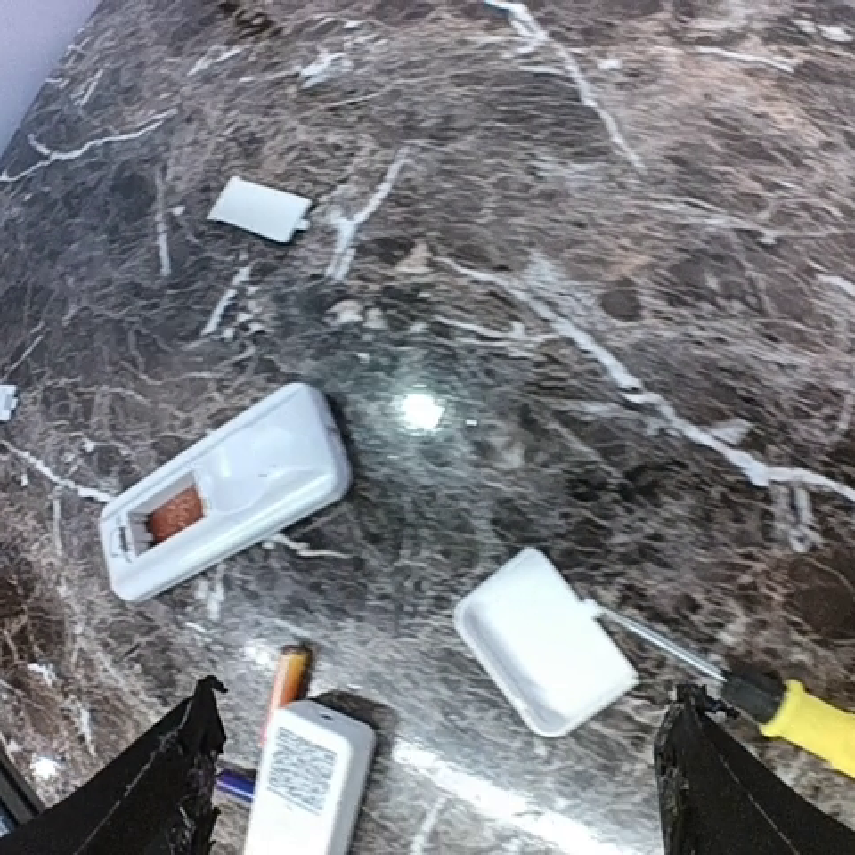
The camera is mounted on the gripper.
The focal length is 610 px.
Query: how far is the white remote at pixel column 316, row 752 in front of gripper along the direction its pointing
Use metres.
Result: approximately 0.061 metres
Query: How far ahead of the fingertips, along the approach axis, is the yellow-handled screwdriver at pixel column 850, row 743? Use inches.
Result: approximately 0.8 inches
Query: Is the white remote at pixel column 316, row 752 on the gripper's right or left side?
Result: left
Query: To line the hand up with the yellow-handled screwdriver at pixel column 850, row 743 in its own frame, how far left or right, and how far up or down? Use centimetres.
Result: 12.4 centimetres right / 5.7 centimetres down
